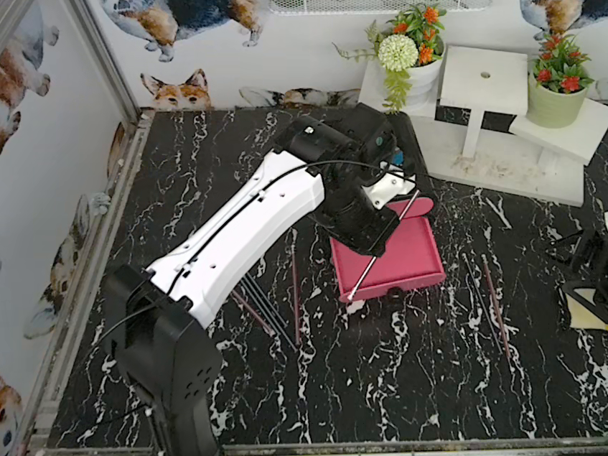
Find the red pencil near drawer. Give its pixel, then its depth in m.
(294, 272), 0.975 m
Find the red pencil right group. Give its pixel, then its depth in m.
(498, 317), 0.917 m
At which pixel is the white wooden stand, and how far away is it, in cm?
(497, 145), 114.1 cm
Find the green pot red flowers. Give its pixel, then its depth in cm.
(559, 80), 90.8 cm
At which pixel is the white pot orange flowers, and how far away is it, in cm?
(409, 52), 87.6 cm
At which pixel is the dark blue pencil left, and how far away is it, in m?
(277, 322), 0.914 m
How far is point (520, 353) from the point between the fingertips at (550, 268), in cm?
19.5
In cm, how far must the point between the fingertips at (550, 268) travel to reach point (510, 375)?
21.2
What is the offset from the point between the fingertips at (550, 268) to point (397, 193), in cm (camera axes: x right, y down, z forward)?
-22.2, -11.2, -4.3
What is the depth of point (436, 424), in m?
0.81
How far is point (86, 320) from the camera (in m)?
0.93
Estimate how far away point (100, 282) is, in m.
0.97
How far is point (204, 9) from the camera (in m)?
1.08
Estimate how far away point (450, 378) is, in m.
0.86
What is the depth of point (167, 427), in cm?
54.4
